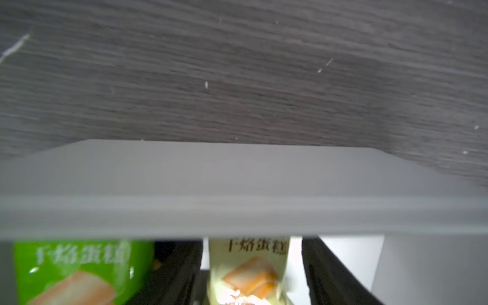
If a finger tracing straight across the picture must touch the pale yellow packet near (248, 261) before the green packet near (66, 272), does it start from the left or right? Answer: right
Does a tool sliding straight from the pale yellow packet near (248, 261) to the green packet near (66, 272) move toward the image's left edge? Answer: yes
